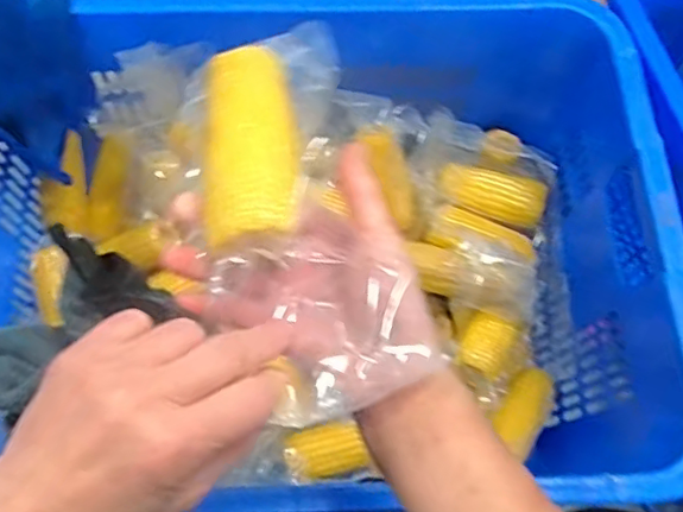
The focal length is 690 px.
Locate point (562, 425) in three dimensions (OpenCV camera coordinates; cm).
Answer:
(22.0, 17.0, 69.3)

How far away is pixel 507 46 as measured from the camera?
671mm

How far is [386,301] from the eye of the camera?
1.068 feet

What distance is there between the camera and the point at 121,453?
0.256 m

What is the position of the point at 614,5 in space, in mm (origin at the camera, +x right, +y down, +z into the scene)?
(248, -228, 632)

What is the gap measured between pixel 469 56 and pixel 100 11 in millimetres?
362

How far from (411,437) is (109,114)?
522mm

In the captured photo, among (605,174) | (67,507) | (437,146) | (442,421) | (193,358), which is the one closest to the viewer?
(67,507)

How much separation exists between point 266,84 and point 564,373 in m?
0.480

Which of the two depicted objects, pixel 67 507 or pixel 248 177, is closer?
pixel 67 507

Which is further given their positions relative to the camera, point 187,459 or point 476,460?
point 476,460

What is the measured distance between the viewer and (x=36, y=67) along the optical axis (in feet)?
1.964

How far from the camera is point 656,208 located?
54.4 centimetres

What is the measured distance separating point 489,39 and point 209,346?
19.92 inches

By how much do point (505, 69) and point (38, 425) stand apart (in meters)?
0.568

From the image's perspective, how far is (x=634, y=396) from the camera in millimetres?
582

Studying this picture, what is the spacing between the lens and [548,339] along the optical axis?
73.3cm

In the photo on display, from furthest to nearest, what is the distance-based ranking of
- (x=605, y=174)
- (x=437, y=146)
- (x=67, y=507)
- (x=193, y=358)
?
(x=437, y=146)
(x=605, y=174)
(x=193, y=358)
(x=67, y=507)

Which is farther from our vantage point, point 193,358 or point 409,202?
point 409,202

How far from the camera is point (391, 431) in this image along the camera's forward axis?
335 millimetres

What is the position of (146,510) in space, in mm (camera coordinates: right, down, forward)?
(-77, 100, 268)

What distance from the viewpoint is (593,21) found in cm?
59.0

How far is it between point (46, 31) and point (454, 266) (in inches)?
16.64
